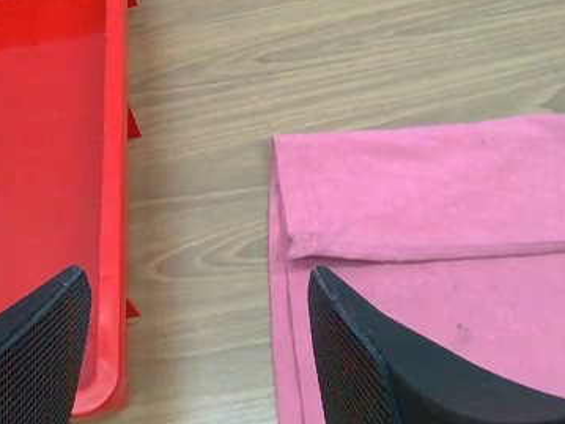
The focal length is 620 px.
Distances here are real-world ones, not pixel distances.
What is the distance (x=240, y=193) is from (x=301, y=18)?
0.18 meters

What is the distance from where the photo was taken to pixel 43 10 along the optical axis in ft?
1.80

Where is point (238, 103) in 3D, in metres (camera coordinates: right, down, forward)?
(-0.036, -0.086, 0.486)

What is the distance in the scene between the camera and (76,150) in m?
0.47

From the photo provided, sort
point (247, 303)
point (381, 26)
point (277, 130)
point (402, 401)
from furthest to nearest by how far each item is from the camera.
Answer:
point (381, 26), point (277, 130), point (247, 303), point (402, 401)

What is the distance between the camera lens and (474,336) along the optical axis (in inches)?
15.17

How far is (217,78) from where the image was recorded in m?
0.50

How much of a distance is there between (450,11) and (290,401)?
1.110 feet

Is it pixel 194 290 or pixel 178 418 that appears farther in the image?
pixel 194 290

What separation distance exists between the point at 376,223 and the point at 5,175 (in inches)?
11.14

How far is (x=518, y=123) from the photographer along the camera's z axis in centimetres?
45.1

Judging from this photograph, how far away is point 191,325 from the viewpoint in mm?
400

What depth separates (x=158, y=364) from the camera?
38.8 centimetres

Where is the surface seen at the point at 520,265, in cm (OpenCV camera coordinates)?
(14.9, 3.4, 40.5)

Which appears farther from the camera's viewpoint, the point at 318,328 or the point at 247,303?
the point at 247,303

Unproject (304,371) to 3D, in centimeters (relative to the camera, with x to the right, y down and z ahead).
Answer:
(1.3, 9.7, 37.9)

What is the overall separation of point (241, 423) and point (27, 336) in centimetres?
28.9

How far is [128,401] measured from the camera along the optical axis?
1.240ft

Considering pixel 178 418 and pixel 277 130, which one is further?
pixel 277 130

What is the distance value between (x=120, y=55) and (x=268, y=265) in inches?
6.90

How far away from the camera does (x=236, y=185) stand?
0.45 metres

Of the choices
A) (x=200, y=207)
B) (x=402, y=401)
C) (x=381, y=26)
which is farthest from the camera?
(x=381, y=26)

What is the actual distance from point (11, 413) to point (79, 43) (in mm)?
486
